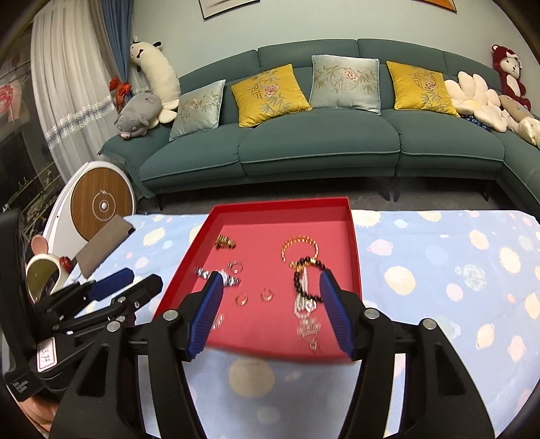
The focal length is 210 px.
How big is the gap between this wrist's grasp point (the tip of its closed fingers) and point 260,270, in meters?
0.18

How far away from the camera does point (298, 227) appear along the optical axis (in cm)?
35.6

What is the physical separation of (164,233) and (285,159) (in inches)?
22.69

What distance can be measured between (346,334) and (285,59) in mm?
1526

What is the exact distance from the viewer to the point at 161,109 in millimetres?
1231

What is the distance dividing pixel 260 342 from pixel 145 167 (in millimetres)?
1227

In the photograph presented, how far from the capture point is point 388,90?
91.4 cm

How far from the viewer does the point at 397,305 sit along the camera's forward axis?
0.21 metres

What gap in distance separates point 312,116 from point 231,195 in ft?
2.21

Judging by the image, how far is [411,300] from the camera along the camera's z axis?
0.20 metres

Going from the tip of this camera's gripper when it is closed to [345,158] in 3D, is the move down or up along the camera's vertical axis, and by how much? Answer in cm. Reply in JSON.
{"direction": "up", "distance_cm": 27.7}

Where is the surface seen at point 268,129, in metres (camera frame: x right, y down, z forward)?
(-0.007, -0.424, 0.920)

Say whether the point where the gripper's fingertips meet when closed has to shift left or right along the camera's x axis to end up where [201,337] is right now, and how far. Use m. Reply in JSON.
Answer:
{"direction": "left", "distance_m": 0.030}

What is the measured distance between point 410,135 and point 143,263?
1.00m

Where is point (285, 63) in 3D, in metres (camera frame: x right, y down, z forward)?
(0.100, -1.047, 1.112)

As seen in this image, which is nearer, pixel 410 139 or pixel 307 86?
pixel 410 139

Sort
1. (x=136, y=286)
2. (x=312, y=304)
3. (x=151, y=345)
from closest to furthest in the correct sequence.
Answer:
1. (x=151, y=345)
2. (x=136, y=286)
3. (x=312, y=304)

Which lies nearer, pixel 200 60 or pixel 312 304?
pixel 312 304

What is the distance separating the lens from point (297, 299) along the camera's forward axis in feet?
0.79

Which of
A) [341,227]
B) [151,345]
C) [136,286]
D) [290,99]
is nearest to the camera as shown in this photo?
[151,345]

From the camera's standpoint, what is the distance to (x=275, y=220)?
1.219 ft

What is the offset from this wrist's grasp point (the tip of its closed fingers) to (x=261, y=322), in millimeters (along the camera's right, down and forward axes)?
(-12, 92, 108)

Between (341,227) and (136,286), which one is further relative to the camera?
(341,227)

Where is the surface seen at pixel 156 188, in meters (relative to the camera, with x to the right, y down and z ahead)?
(-0.703, -0.190, 1.133)

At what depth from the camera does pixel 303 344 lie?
203 millimetres

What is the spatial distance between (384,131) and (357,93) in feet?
1.23

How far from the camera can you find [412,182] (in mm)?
984
